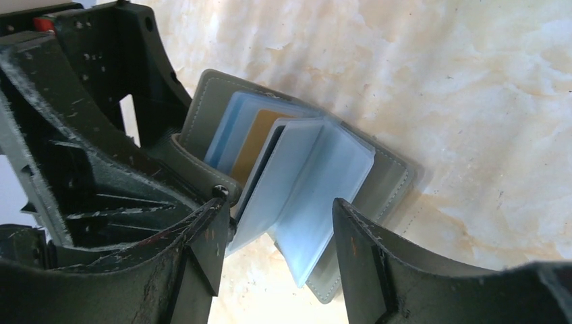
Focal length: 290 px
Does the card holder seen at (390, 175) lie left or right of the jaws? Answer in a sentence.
In the photo, the card holder seen at (390, 175) is found to the right of the gripper.
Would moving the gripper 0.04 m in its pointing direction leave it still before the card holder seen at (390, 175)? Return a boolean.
False
